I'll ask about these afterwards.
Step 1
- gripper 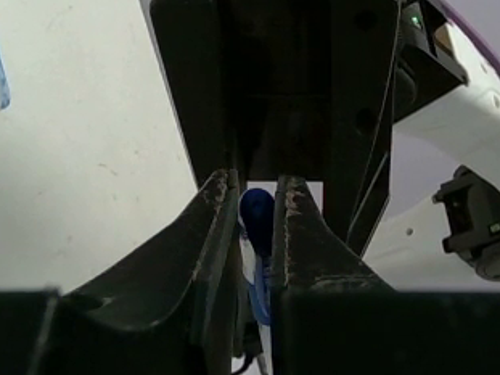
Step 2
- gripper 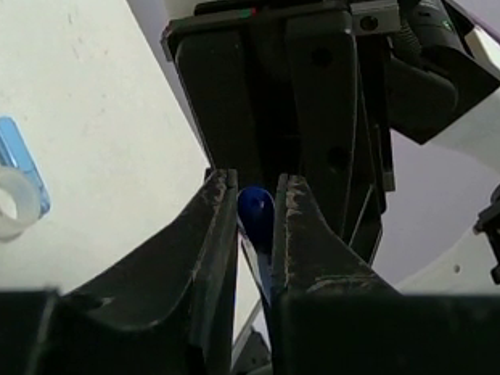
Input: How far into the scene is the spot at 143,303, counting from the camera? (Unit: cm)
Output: 7.6 cm
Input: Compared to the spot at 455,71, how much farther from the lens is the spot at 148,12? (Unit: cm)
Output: 57.6 cm
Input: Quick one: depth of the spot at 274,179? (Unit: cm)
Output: 21.7 cm
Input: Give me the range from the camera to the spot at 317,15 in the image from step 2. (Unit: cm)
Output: 19.2 cm
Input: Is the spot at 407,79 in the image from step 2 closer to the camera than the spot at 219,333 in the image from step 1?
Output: No
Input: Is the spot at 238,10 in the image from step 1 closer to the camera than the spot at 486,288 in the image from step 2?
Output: Yes
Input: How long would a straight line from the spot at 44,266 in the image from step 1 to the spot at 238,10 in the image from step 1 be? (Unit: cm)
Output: 37.1 cm
